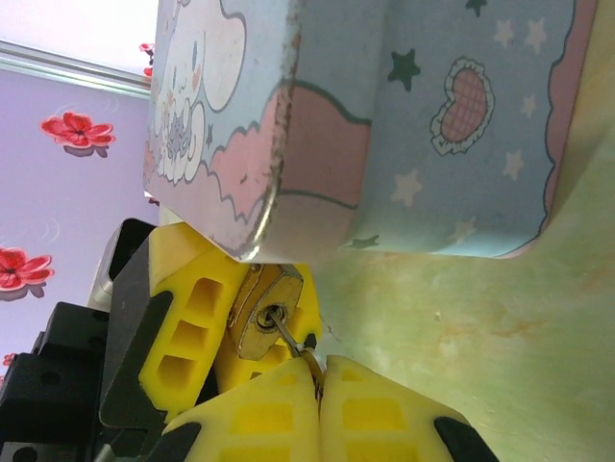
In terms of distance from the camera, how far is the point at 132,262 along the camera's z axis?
0.132 meters

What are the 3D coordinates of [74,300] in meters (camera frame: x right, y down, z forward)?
(-0.410, 0.120, 0.644)

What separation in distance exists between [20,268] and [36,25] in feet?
1.327

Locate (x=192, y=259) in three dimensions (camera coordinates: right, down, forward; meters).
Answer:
(-0.033, 0.008, 0.106)

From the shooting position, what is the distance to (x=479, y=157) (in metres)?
0.075

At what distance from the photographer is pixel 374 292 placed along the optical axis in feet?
0.475

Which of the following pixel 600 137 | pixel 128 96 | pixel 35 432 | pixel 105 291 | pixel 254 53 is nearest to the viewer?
pixel 254 53

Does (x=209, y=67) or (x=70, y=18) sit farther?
(x=70, y=18)

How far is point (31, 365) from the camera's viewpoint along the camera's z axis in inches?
4.82

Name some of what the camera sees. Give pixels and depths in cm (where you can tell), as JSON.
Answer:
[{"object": "padlock", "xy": [259, 322], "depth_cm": 10.7}, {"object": "key", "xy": [290, 340]}]

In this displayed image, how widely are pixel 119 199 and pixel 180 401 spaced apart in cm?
69.8

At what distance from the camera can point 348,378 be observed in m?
0.079

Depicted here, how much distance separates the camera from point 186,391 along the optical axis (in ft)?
0.362

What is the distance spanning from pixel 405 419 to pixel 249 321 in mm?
55

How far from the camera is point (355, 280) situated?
0.156 meters

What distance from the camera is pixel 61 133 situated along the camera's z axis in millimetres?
690

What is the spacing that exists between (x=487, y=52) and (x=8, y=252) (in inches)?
30.15

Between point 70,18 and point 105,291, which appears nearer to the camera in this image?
point 105,291
